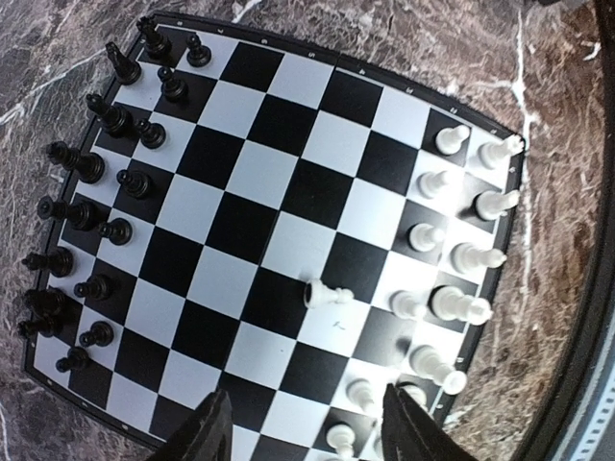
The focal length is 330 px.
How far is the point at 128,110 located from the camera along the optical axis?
17.9cm

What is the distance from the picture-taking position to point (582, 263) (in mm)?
198

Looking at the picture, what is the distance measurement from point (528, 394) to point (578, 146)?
20.8 cm

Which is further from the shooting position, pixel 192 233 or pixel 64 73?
pixel 64 73

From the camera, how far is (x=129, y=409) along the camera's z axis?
0.545 feet

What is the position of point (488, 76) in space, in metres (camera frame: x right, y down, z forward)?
(0.146, -0.120, 0.207)

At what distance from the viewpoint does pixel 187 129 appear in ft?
0.588

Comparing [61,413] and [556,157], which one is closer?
[61,413]

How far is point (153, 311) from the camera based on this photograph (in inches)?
6.73

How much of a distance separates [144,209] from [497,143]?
0.216 m

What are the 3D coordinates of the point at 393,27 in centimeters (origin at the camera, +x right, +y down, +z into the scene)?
(7.0, -15.2, 20.7)

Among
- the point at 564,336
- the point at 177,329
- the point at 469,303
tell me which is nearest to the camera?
the point at 469,303

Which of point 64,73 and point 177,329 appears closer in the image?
point 177,329

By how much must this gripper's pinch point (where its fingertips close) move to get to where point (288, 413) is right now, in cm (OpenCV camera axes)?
(-0.8, 5.0, 7.7)

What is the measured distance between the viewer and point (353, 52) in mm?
204

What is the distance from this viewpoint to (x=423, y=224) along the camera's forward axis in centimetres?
17.4

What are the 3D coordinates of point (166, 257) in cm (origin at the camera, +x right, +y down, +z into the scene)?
(-7.4, 1.5, 17.3)

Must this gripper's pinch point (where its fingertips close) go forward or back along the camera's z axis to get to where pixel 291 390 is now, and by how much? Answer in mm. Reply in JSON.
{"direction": "forward", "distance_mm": 78}

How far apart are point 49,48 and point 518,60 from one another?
0.403m

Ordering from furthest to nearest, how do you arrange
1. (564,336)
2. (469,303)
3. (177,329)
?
(564,336), (177,329), (469,303)

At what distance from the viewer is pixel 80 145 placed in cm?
17.6

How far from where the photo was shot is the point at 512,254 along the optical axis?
19.7 centimetres

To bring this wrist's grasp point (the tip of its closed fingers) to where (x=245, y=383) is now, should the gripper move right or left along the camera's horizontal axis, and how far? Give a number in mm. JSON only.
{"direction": "left", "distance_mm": 32}

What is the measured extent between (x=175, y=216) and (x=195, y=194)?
0.055ft

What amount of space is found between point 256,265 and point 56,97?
209mm

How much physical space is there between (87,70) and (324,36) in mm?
182

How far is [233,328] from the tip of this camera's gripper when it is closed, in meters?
0.088
